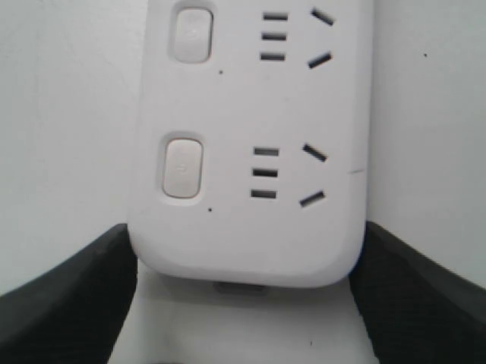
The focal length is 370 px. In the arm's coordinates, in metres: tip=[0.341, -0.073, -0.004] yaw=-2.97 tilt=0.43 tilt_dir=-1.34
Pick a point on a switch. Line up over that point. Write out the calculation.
Switch: pixel (194, 22)
Where the gripper would land: (246, 264)
Offset right in the image: about -0.017 m
Offset up in the image: about 0.077 m
Image right, in the arm's axes = (cos(yaw), sin(yaw)) = (cos(-2.97), sin(-2.97)) = (-0.985, -0.171)
Image up, in the arm's axes = (-sin(yaw), cos(yaw)) = (0.171, -0.985)
Move = offset right * image right + offset up * image up = -0.017 * (-0.985, -0.171) + 0.077 * (0.171, -0.985) = (0.030, -0.073) m
Goal = tip + move = (0.341, -0.073) + (0.030, -0.073) = (0.371, -0.146) m
Length of the move = sqrt(0.030^2 + (-0.073)^2) = 0.079 m
Already lined up (within 0.02 m)? 0.079 >= 0.02, so no
